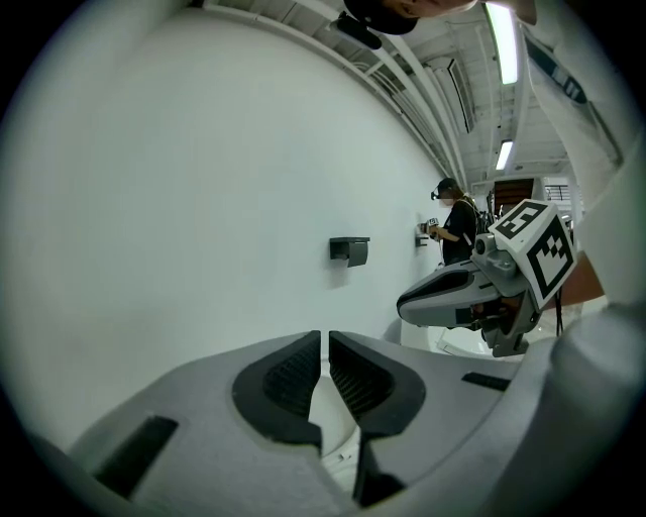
**camera to the toilet paper holder @ 349,248 distance pls**
632 mm

**what is distance of the point at 296,228 to the camera**
595 mm

**Seen from the camera, which is farther off, the point at 300,141 or the point at 233,199?**
The point at 300,141

**Does the point at 460,265 or the point at 402,349 sit farther from the camera?**
The point at 460,265

**Is the point at 350,342 farther from the camera than the point at 197,292, or is it the other way around?**
The point at 197,292

